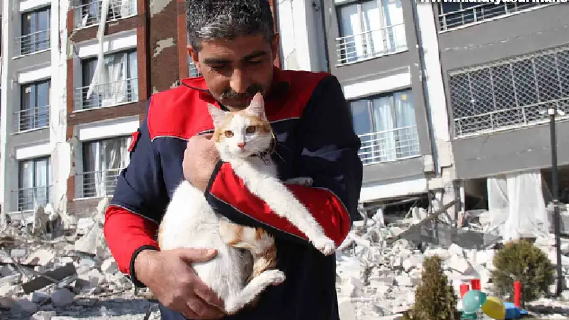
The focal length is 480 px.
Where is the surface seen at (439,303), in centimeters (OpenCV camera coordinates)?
(216, 201, 668)

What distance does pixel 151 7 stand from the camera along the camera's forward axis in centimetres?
2084

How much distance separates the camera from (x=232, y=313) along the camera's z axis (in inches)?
69.5

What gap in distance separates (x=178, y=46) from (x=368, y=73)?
27.4ft

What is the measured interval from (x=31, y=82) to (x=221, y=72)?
23.9 meters

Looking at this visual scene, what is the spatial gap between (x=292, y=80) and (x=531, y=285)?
9075mm

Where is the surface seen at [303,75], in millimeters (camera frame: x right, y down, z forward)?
(81, -359, 2010)

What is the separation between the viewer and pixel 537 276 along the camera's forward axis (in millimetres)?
9152

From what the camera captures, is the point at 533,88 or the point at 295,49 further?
the point at 295,49

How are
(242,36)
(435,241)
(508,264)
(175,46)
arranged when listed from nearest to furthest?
(242,36), (508,264), (435,241), (175,46)

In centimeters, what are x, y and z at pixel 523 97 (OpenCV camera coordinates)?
(741, -194, 1475)

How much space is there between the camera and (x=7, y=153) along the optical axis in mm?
21967

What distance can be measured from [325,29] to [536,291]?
11879 mm

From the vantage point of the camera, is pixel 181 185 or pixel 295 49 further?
pixel 295 49

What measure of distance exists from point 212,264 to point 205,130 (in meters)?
0.58

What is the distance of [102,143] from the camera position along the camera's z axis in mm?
21010

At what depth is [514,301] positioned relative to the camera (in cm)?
901

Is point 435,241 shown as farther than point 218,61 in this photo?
Yes

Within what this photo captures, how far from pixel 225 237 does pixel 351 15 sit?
17153 millimetres

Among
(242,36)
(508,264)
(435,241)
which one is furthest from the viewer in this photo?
(435,241)

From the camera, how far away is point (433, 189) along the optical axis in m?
15.6

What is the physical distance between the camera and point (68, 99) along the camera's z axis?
2120cm

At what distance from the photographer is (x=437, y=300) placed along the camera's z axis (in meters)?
6.69
